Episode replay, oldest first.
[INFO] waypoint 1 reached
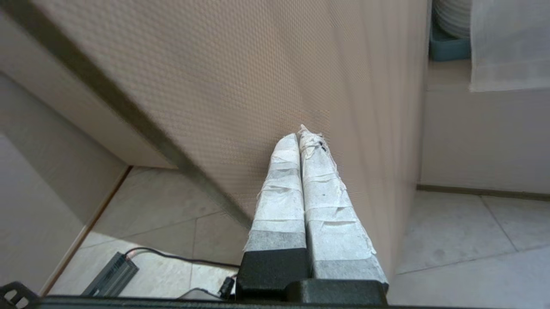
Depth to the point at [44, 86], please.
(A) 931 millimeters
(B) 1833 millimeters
(A)
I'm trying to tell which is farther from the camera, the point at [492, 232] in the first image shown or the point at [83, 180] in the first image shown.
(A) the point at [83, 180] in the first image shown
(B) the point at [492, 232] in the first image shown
(A)
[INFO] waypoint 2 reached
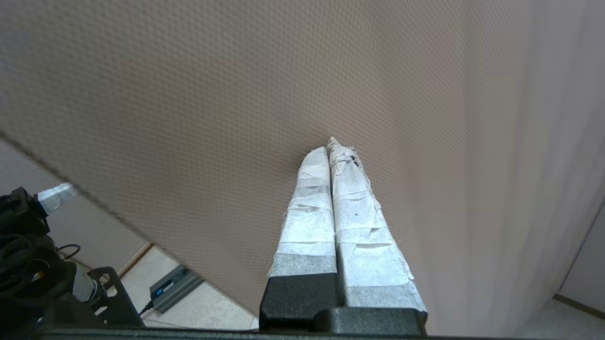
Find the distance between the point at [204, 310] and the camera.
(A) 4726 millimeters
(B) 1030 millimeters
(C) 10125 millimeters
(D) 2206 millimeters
(B)
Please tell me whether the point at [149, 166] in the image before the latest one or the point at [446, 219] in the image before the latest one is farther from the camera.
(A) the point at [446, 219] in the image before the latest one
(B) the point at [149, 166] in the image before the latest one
(B)
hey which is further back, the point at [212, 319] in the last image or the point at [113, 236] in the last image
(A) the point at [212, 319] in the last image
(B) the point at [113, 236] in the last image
(B)
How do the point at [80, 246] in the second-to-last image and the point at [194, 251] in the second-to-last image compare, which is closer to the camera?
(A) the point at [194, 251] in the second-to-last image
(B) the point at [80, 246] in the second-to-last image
(A)
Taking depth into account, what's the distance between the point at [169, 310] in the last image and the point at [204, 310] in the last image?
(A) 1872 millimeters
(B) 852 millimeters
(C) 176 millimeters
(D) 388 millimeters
(C)
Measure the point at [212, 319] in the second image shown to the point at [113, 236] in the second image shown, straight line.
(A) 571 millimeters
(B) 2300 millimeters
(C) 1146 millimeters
(A)
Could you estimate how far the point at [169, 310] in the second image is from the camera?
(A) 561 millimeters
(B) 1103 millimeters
(B)
